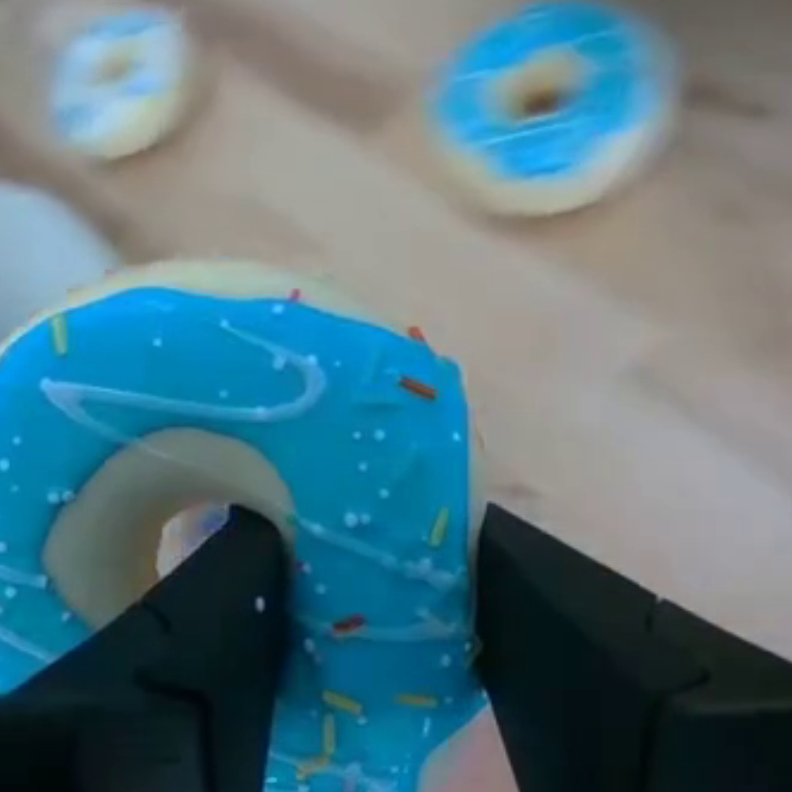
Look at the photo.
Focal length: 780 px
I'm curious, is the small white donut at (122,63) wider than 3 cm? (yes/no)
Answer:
Yes
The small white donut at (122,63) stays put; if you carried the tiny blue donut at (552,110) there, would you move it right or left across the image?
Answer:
Left
